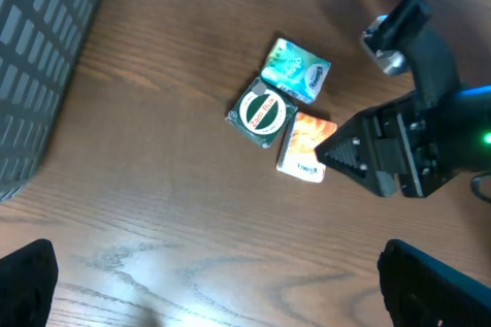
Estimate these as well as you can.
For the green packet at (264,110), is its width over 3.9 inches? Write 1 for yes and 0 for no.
0
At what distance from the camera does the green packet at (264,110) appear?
approx. 15.8 inches
